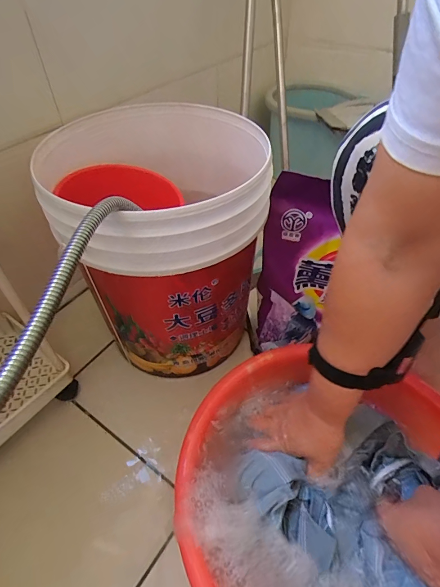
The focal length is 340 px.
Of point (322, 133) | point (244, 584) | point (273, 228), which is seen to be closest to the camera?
point (244, 584)

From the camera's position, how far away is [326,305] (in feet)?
1.071

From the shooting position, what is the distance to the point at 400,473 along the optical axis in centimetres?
42.3

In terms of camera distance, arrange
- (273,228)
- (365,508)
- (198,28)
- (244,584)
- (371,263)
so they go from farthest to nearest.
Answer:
(198,28), (273,228), (365,508), (244,584), (371,263)

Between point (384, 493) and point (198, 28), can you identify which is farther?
point (198, 28)

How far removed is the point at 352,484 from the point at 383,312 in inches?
9.65

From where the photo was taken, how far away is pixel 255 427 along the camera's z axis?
47.0 cm

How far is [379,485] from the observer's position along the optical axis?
411 mm

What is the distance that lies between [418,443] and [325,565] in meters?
0.209

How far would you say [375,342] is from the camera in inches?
12.52

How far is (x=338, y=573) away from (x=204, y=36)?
0.988 metres

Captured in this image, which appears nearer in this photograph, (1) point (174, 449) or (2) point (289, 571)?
(2) point (289, 571)

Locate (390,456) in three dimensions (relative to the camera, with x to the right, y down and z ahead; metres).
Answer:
(0.213, 0.204, 0.427)

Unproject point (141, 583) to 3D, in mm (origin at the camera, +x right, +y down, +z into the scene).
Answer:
(-99, 367, 432)

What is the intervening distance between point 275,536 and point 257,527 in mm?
20

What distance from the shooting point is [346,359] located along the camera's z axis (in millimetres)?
332

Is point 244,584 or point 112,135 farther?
point 112,135

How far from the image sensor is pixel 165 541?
0.461 meters

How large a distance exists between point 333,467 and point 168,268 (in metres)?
0.316

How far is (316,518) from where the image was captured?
1.254ft

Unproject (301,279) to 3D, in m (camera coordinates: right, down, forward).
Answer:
(0.138, -0.024, 0.581)

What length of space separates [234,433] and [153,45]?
63.5cm

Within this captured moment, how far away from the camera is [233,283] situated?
488mm
